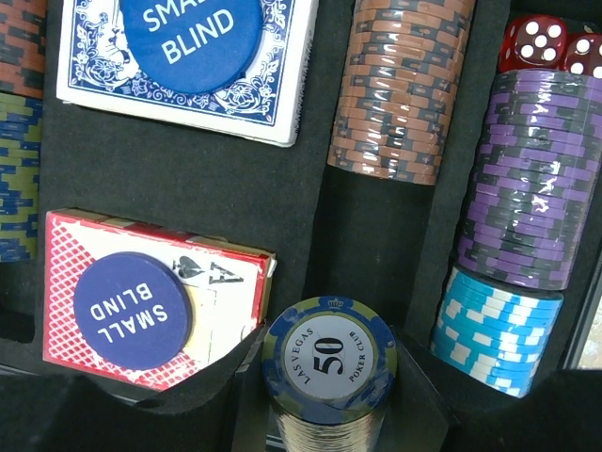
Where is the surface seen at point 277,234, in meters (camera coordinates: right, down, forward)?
(-0.009, 0.003, 0.157)

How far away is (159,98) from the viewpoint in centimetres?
15.2

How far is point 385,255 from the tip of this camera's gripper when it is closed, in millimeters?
44

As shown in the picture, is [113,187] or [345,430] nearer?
[345,430]

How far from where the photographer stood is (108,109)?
0.157 meters

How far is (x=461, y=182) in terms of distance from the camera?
139 mm

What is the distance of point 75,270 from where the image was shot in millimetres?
168

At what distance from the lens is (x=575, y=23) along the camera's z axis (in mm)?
133

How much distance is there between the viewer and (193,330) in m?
0.162

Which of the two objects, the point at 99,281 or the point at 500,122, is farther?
the point at 99,281

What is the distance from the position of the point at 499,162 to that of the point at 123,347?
0.156 metres

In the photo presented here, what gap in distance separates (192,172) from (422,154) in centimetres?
8.6

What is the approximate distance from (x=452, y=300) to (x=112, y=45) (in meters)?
0.153

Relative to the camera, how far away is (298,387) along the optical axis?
3.89 inches

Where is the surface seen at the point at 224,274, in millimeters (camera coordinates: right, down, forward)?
(-28, 18, 155)

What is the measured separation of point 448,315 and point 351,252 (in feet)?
0.157

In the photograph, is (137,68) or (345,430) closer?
(345,430)

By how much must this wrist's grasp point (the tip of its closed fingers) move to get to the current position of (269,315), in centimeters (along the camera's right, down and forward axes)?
(-2.3, -0.2, 1.8)

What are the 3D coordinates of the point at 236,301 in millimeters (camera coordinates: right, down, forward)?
(-24, 28, 156)

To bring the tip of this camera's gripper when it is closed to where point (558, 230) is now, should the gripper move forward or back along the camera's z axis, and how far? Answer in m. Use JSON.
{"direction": "back", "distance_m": 0.023}

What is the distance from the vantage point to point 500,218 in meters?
0.128

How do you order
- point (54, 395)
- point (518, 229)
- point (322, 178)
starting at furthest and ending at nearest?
1. point (322, 178)
2. point (518, 229)
3. point (54, 395)

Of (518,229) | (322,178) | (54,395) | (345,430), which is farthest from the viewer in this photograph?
(322,178)

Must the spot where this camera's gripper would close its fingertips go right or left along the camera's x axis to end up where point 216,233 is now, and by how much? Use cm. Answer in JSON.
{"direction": "left", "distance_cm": 4.3}

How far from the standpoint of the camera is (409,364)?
0.095m

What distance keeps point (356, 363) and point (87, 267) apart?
119mm

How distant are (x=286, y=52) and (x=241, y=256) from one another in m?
0.073
